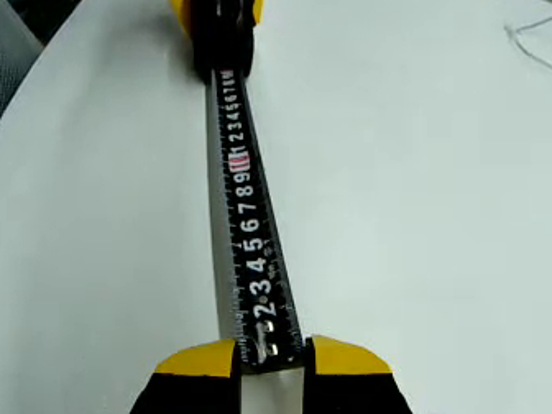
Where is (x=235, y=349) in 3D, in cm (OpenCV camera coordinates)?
(-1.2, 4.3, 9.9)

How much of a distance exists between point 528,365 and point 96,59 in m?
0.399

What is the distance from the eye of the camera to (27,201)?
6.70 inches

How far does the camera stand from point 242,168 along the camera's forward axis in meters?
0.186

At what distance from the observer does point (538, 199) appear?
183 millimetres

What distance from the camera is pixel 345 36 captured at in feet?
0.927

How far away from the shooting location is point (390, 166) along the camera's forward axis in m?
0.194

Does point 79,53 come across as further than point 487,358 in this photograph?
Yes

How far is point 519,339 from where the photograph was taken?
0.436 ft

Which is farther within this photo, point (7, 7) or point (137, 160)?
point (7, 7)

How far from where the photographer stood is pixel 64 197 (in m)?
0.174

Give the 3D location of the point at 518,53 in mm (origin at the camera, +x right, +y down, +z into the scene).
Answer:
(283, -168, 302)

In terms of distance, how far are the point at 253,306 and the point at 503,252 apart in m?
0.136

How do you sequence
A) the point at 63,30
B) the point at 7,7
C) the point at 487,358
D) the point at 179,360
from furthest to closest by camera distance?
the point at 63,30
the point at 7,7
the point at 487,358
the point at 179,360

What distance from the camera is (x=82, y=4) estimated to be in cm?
38.7

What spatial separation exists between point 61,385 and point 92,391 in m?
0.016

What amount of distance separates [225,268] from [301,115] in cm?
11.3

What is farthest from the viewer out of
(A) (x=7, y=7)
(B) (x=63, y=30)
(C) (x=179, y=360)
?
(B) (x=63, y=30)

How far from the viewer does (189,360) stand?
0.287 ft

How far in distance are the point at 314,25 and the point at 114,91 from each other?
19.2 cm

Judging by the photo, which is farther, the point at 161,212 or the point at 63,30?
the point at 63,30

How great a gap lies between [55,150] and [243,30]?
6.29 inches

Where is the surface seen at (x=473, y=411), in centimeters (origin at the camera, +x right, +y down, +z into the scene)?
(8.6, 9.3, 11.6)
